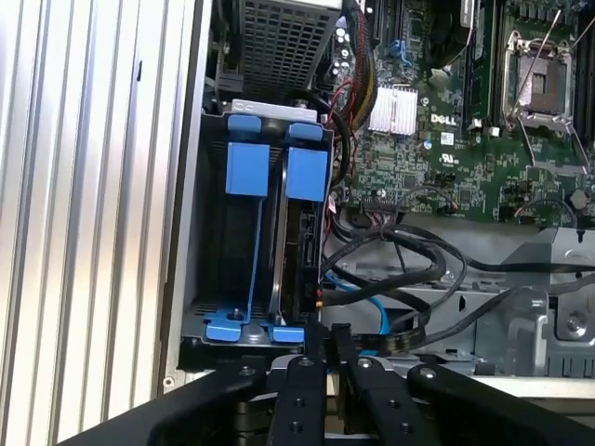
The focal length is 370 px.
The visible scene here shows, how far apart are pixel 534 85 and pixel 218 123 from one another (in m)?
0.342

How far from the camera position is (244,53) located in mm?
227

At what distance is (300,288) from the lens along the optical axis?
0.629 ft

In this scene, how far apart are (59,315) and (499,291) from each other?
0.355 metres

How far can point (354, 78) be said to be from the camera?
27.1 cm

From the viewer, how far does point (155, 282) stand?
0.322 metres

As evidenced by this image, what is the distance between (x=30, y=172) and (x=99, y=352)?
0.533ft

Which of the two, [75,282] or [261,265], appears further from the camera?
[75,282]

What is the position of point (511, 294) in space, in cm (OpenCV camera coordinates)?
(13.6, 4.2, 23.1)

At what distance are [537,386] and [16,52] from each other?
0.445 m

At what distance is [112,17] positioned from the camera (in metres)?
0.324

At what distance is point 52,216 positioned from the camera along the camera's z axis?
306 millimetres

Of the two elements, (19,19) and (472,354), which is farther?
(19,19)

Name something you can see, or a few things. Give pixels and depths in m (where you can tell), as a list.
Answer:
- disk (303, 251): 0.193 m
- blue wire (384, 321)

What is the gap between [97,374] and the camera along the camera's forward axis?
1.017ft

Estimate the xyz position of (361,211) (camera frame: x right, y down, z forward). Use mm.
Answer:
(58, -15, 334)

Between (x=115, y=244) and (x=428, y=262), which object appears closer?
(x=115, y=244)

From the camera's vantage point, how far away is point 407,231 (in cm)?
34.0
